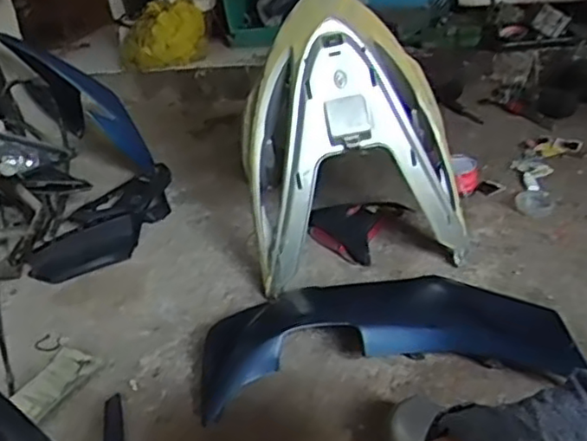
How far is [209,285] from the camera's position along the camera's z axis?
1271 mm

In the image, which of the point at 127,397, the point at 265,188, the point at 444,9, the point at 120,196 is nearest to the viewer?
the point at 127,397

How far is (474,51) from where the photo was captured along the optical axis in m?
2.084

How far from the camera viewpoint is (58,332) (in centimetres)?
119.3

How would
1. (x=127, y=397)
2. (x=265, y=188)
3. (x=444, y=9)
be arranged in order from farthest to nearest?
(x=444, y=9), (x=265, y=188), (x=127, y=397)

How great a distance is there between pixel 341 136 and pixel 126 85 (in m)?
1.163

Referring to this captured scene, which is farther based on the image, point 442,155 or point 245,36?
point 245,36

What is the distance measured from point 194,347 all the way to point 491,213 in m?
0.694

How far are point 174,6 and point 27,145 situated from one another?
864 millimetres

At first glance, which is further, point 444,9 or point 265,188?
point 444,9

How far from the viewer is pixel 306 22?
106.4 centimetres

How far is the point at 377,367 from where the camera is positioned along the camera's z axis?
104.1 cm

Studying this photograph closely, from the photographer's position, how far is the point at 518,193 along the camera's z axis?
1.447 meters

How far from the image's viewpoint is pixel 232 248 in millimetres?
1369

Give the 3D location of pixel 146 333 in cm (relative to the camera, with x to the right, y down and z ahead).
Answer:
(-26.1, 20.0, 117.3)

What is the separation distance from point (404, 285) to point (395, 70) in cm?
36.4

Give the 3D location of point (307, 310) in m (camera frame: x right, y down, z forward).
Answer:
(0.023, 0.148, 1.081)

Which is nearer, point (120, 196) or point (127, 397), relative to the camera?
point (127, 397)

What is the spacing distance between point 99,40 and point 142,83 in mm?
477

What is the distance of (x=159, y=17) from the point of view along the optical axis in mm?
2049

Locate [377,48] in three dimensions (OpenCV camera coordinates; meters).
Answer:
(0.139, -0.282, 1.085)

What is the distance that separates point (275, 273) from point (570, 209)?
65.8 centimetres

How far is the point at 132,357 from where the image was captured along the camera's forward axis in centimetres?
112.5
